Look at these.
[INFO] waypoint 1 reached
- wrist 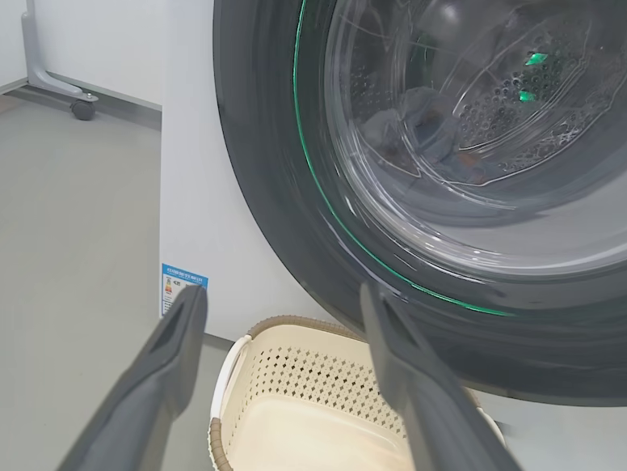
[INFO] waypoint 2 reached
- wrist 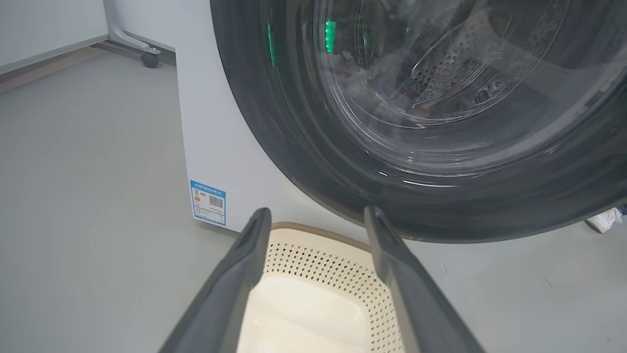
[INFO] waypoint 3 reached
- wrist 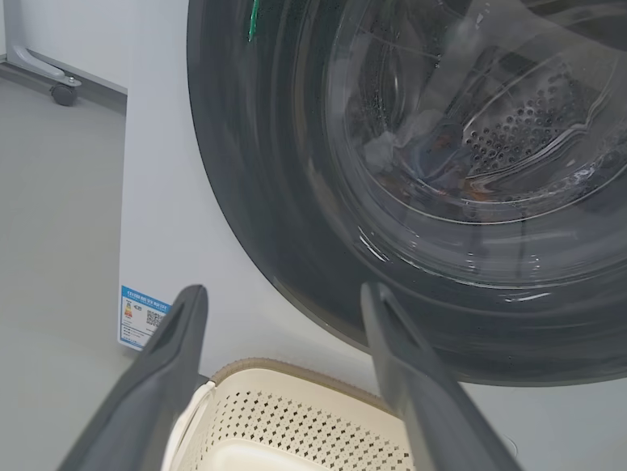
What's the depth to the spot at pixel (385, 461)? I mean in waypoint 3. 38 cm
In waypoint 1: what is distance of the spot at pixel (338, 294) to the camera 33 cm
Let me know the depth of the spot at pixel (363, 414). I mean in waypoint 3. 36 cm
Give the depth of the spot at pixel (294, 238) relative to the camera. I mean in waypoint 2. 34 cm
